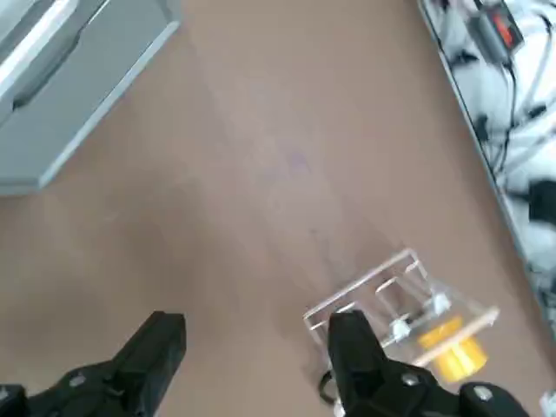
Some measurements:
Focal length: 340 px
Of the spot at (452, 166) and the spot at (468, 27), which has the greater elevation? The spot at (468, 27).
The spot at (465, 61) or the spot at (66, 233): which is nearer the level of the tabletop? The spot at (66, 233).
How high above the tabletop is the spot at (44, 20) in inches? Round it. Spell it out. Ten inches.
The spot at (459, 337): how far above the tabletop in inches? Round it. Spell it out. Seven inches.
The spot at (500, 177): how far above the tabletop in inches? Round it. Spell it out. One inch.
